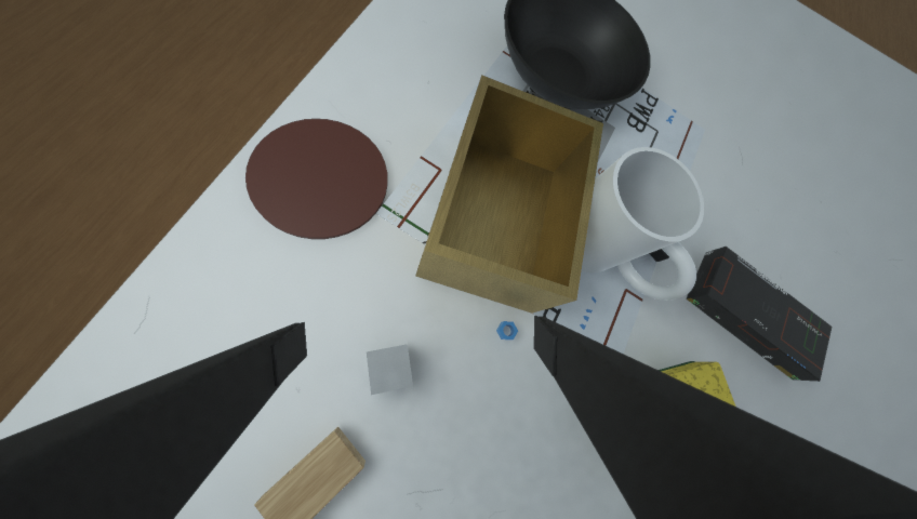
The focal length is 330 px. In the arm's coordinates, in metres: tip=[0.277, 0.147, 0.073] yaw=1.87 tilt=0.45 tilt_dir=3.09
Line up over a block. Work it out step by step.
Block: pixel (389, 369)
Going straight down, the gripper lands at: (409, 342)
Offset right in the image: about -0.013 m
Offset up in the image: about -0.016 m
Image right, in the arm's axes = (cos(yaw), sin(yaw)) = (cos(1.87), sin(1.87)) = (-0.295, 0.956)
Image up, in the arm's axes = (-sin(yaw), cos(yaw)) = (-0.956, -0.295)
Move = offset right * image right + offset up * image up = -0.013 * (-0.295, 0.956) + (-0.016) * (-0.956, -0.295) = (0.019, -0.008) m
Target = tip + move = (0.277, 0.147) + (0.019, -0.008) = (0.296, 0.139) m
Distance to move = sqrt(0.019^2 + (-0.008)^2) = 0.021 m
Lined up before moving (within 0.02 m)? 0.021 >= 0.02, so no
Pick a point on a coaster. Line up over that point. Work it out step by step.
Coaster: pixel (316, 178)
Going straight down, the gripper lands at: (409, 342)
Offset right in the image: about -0.070 m
Offset up in the image: about 0.120 m
Image right, in the arm's axes = (cos(yaw), sin(yaw)) = (cos(1.87), sin(1.87)) = (-0.295, 0.956)
Image up, in the arm's axes = (-sin(yaw), cos(yaw)) = (-0.956, -0.295)
Move = offset right * image right + offset up * image up = -0.070 * (-0.295, 0.956) + 0.120 * (-0.956, -0.295) = (-0.094, -0.102) m
Target = tip + move = (0.277, 0.147) + (-0.094, -0.102) = (0.183, 0.045) m
Distance to move = sqrt((-0.094)^2 + (-0.102)^2) = 0.139 m
Lined up before moving (within 0.02 m)? 0.139 >= 0.02, so no
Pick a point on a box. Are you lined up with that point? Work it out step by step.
Box: pixel (761, 315)
Going straight down, the gripper lands at: (409, 342)
Offset right in the image: about 0.288 m
Offset up in the image: about 0.014 m
Image right, in the arm's axes = (cos(yaw), sin(yaw)) = (cos(1.87), sin(1.87)) = (-0.295, 0.956)
Image up, in the arm's axes = (-sin(yaw), cos(yaw)) = (-0.956, -0.295)
Move = offset right * image right + offset up * image up = 0.288 * (-0.295, 0.956) + 0.014 * (-0.956, -0.295) = (-0.098, 0.271) m
Target = tip + move = (0.277, 0.147) + (-0.098, 0.271) = (0.179, 0.418) m
Distance to move = sqrt((-0.098)^2 + 0.271^2) = 0.288 m
Lined up (within 0.02 m)? 0.288 >= 0.02, so no
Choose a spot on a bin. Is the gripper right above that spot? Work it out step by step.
Bin: pixel (516, 201)
Going straight down, the gripper lands at: (409, 342)
Offset right in the image: about 0.087 m
Offset up in the image: about 0.111 m
Image right, in the arm's axes = (cos(yaw), sin(yaw)) = (cos(1.87), sin(1.87)) = (-0.295, 0.956)
Image up, in the arm's axes = (-sin(yaw), cos(yaw)) = (-0.956, -0.295)
Move = offset right * image right + offset up * image up = 0.087 * (-0.295, 0.956) + 0.111 * (-0.956, -0.295) = (-0.132, 0.050) m
Target = tip + move = (0.277, 0.147) + (-0.132, 0.050) = (0.145, 0.197) m
Distance to move = sqrt((-0.132)^2 + 0.050^2) = 0.141 m
Lined up (within 0.02 m)? 0.141 >= 0.02, so no
